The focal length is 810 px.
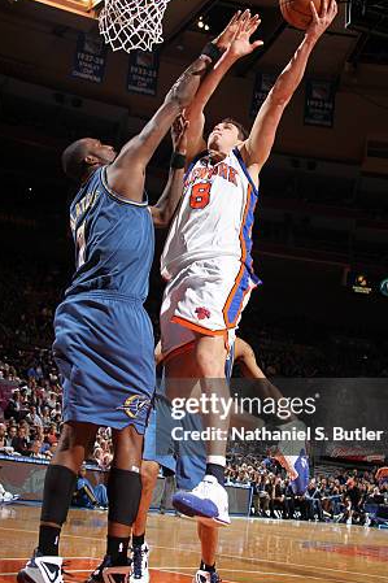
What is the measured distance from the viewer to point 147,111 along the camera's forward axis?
25752 mm

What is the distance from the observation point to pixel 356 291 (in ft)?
91.3

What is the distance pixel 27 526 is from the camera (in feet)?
29.4

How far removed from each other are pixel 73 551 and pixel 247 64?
20.6 meters

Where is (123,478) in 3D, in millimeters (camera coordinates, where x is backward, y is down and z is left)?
(-3507, 806, 302)

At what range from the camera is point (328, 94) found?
24576 mm

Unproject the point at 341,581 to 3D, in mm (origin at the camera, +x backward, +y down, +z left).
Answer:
(-7278, 2608, -1333)

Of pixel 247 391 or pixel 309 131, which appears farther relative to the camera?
pixel 309 131

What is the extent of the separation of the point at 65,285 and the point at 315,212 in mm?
8863

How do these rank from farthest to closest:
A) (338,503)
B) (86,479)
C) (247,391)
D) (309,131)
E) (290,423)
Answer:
(309,131) > (338,503) > (86,479) > (247,391) > (290,423)

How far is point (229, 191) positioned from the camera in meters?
4.52

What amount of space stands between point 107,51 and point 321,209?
8.96m

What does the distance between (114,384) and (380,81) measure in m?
24.3

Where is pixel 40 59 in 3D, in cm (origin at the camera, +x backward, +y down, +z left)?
(-2423, -694, 457)

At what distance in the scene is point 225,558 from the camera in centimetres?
807

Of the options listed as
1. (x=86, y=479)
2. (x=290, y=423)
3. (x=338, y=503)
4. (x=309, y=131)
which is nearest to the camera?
(x=290, y=423)

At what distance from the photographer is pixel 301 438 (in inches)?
236

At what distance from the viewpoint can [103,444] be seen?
592 inches

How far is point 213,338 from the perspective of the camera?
418 centimetres

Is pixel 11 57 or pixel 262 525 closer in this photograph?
pixel 262 525

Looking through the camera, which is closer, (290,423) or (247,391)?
(290,423)

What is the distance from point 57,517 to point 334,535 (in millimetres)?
12471

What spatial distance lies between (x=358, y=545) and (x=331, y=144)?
1771 centimetres
